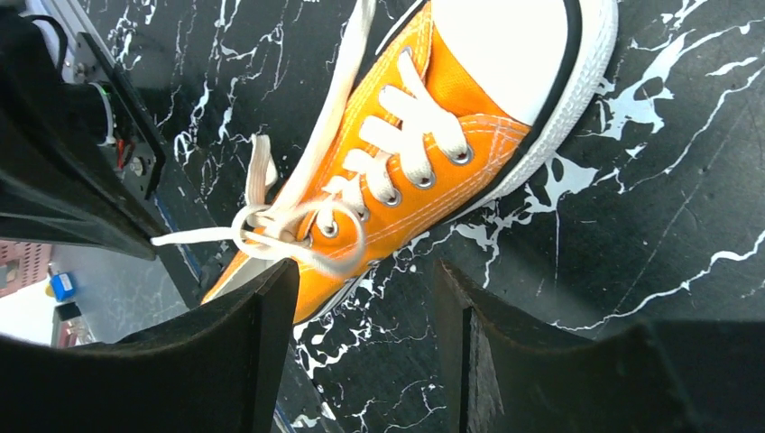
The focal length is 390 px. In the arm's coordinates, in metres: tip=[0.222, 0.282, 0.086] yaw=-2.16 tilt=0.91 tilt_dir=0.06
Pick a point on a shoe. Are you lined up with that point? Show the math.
Shoe: pixel (457, 115)
Going straight down, the gripper lands at: (450, 232)
Error right in the image ≈ 0.025 m
Error up in the image ≈ 0.056 m
Image right, in the arm's axes = (cos(yaw), sin(yaw)) = (cos(-2.16), sin(-2.16)) = (-0.556, -0.831)
Image up, in the arm's axes = (-sin(yaw), cos(yaw)) = (0.831, -0.556)
Move = error right × image right + error up × image up = 0.025 × (-0.556, -0.831) + 0.056 × (0.831, -0.556) = (0.033, -0.052) m
Goal = tip + move = (0.222, 0.282) + (0.033, -0.052) = (0.255, 0.230) m
Length of the move = √(0.033² + (-0.052)²) = 0.062 m
Lined up (within 0.02 m)? 0.062 ≥ 0.02, so no
